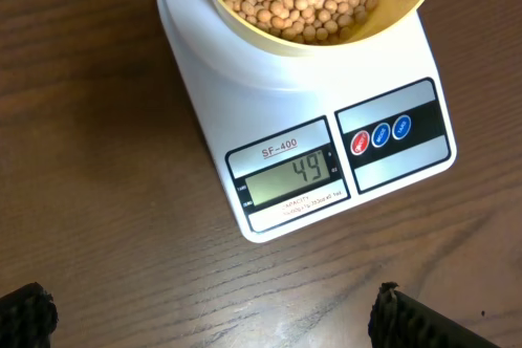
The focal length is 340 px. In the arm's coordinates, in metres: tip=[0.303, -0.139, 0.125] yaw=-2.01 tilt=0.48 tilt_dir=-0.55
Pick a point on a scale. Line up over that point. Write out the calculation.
Scale: pixel (326, 126)
Spot straight below the gripper: (203, 243)
Error right in the image ≈ 0.074 m
Error up in the image ≈ 0.075 m
Image right, in the arm's axes = (cos(yaw), sin(yaw)) = (cos(-2.01), sin(-2.01)) = (-0.425, -0.905)
Image up, in the arm's axes = (-sin(yaw), cos(yaw)) = (0.905, -0.425)
Move = error right × image right + error up × image up = 0.074 × (-0.425, -0.905) + 0.075 × (0.905, -0.425) = (0.036, -0.099) m
Target = tip + move = (0.303, -0.139) + (0.036, -0.099) = (0.339, -0.238) m
Length of the move = √(0.036² + (-0.099)²) = 0.105 m
Lined up before moving (within 0.02 m)? 0.105 ≥ 0.02, so no
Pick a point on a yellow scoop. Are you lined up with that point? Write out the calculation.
Yellow scoop: pixel (394, 15)
Spot straight below the gripper: (203, 243)
Error right in the image ≈ 0.085 m
Error up in the image ≈ 0.115 m
Image right, in the arm's axes = (cos(yaw), sin(yaw)) = (cos(-2.01), sin(-2.01)) = (-0.425, -0.905)
Image up, in the arm's axes = (-sin(yaw), cos(yaw)) = (0.905, -0.425)
Move = error right × image right + error up × image up = 0.085 × (-0.425, -0.905) + 0.115 × (0.905, -0.425) = (0.068, -0.126) m
Target = tip + move = (0.303, -0.139) + (0.068, -0.126) = (0.371, -0.265) m
Length of the move = √(0.068² + (-0.126)²) = 0.143 m
Lined up (within 0.02 m)? 0.143 ≥ 0.02, so no
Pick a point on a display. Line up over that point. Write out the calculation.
Display: pixel (303, 172)
Spot straight below the gripper: (203, 243)
Error right in the image ≈ 0.062 m
Error up in the image ≈ 0.047 m
Image right, in the arm's axes = (cos(yaw), sin(yaw)) = (cos(-2.01), sin(-2.01)) = (-0.425, -0.905)
Image up, in the arm's axes = (-sin(yaw), cos(yaw)) = (0.905, -0.425)
Move = error right × image right + error up × image up = 0.062 × (-0.425, -0.905) + 0.047 × (0.905, -0.425) = (0.016, -0.076) m
Target = tip + move = (0.303, -0.139) + (0.016, -0.076) = (0.319, -0.215) m
Length of the move = √(0.016² + (-0.076)²) = 0.078 m
Lined up before moving (within 0.02 m)? 0.078 ≥ 0.02, so no
